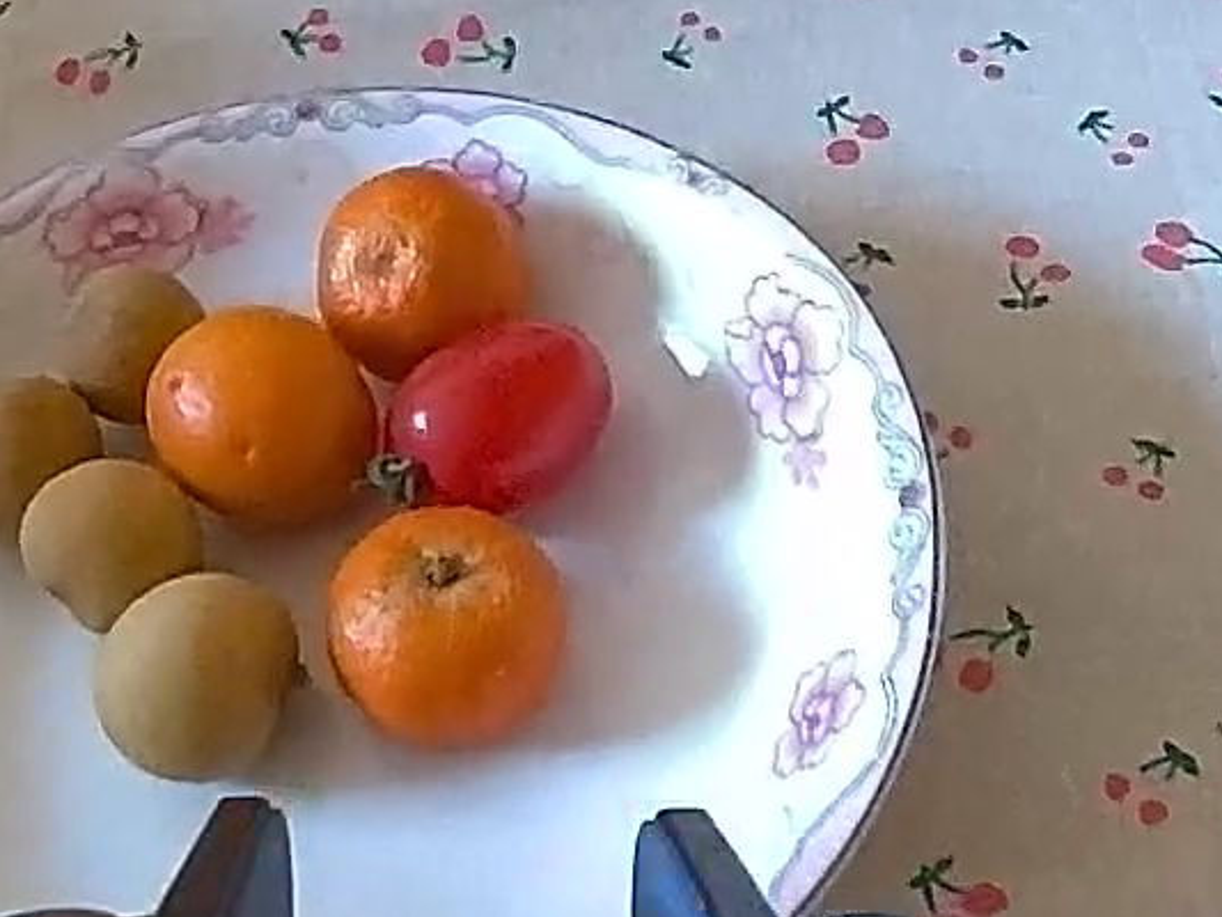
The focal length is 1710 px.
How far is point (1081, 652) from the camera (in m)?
0.24
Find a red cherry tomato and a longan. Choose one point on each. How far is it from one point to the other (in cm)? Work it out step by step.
Red cherry tomato: pixel (498, 418), depth ≈ 24.9 cm
Longan: pixel (200, 675), depth ≈ 23.2 cm
Offset across the image ≈ 5.4 cm
Depth offset = 24.9 − 23.2 = 1.7 cm
Straight-line distance = √(offset across the image² + depth offset²) = √(5.4² + 1.7²) = 5.7 cm
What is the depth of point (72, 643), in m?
0.26
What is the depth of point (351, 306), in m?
0.27
